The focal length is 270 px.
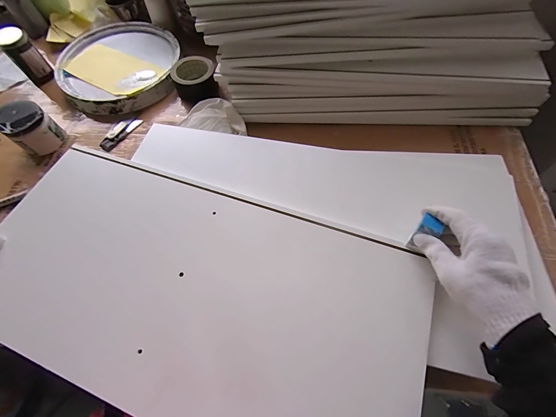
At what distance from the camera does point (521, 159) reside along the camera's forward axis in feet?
1.636

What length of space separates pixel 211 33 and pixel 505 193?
56.4 cm

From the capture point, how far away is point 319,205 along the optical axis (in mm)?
553

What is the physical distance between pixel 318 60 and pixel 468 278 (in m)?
0.484

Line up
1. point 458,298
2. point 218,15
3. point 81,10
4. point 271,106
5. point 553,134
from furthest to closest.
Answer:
point 553,134
point 81,10
point 271,106
point 218,15
point 458,298

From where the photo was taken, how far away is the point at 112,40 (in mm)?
677

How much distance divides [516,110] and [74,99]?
34.86 inches

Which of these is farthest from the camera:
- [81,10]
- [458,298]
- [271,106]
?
[81,10]

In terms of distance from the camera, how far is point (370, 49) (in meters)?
0.542

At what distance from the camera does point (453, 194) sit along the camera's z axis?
0.452m

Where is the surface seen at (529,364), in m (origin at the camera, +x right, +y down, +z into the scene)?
(0.209, 0.129, 0.226)

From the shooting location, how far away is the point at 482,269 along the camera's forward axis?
10.39 inches

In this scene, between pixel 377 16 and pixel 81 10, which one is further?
pixel 81 10

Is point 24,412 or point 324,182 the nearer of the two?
point 324,182

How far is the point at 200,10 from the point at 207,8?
1.4 cm

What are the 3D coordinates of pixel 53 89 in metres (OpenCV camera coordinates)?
(-0.518, -0.276, 0.630)

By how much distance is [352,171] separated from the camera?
51.8 cm

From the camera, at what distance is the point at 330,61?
558 mm

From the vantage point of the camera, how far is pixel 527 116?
51.6cm

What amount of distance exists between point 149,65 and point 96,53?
0.118 meters

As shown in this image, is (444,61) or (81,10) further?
(81,10)

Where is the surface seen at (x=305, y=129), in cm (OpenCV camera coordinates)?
(6.3, -18.2, 62.6)

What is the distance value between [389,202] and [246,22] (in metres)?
0.434
